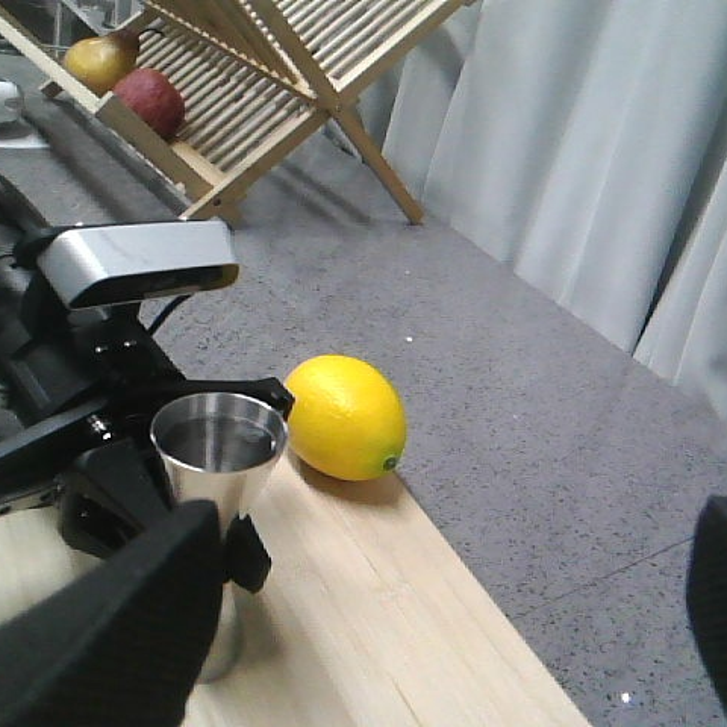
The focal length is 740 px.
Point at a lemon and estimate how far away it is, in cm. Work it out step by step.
Position in the image: (349, 427)
Endpoints: (342, 355), (350, 480)
Apparent span = √((350 − 342)² + (480 − 355)²) = 125 px
Physical span ≈ 7.2 cm
Depth = focal length × physical span ÷ apparent span = 740 × 7.2 ÷ 125 = 42.6 cm
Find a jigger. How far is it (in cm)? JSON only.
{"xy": [220, 439], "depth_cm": 27.7}
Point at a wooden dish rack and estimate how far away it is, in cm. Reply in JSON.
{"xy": [264, 71], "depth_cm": 78.4}
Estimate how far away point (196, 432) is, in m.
0.274
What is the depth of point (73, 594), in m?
0.084
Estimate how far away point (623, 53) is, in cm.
73.1
